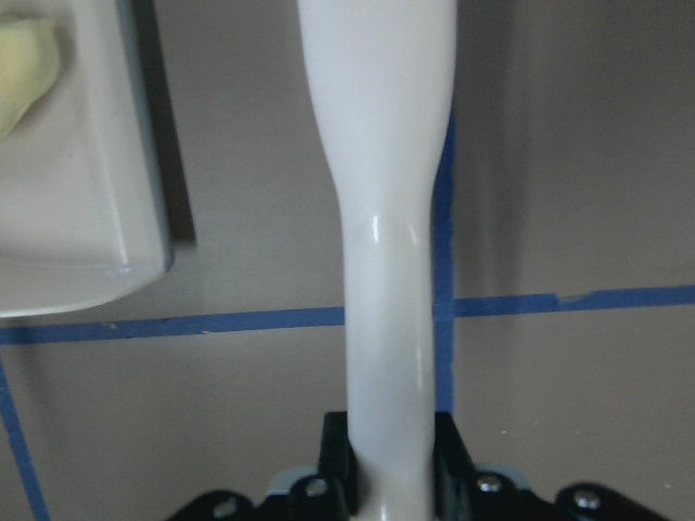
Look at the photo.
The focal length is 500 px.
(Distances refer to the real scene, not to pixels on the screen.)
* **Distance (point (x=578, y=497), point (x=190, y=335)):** 19.7 centimeters
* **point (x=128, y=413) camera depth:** 27.1 centimeters
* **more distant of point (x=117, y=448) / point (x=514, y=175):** point (x=117, y=448)
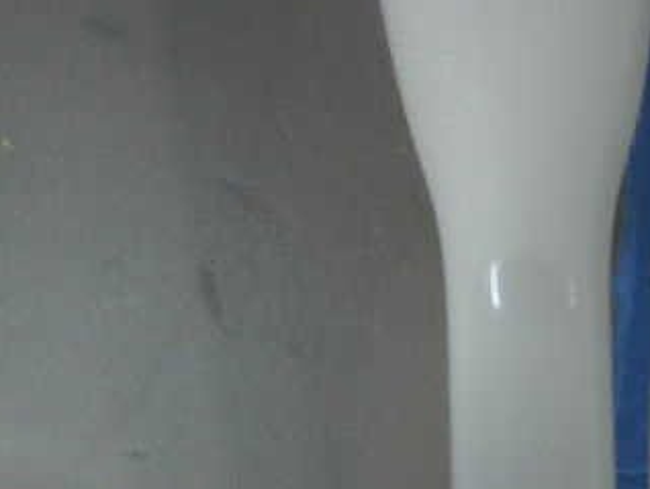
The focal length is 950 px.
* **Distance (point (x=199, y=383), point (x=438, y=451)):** 5.7 centimeters
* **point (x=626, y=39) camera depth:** 13.9 centimeters
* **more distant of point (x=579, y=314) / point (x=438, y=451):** point (x=438, y=451)
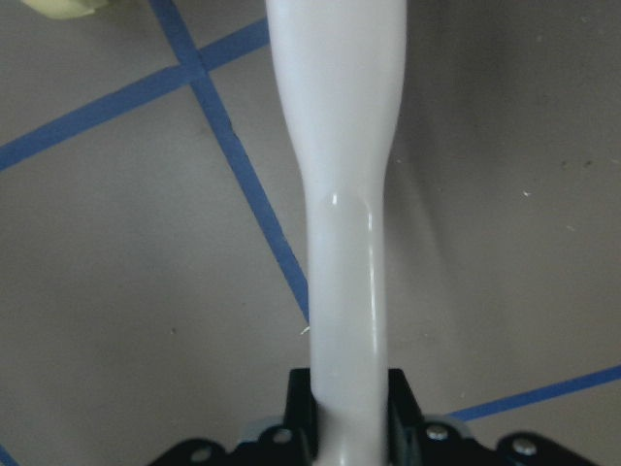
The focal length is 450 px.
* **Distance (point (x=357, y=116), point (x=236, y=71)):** 9.9 centimeters
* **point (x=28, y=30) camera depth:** 19.5 centimeters
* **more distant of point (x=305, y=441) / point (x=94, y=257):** point (x=94, y=257)
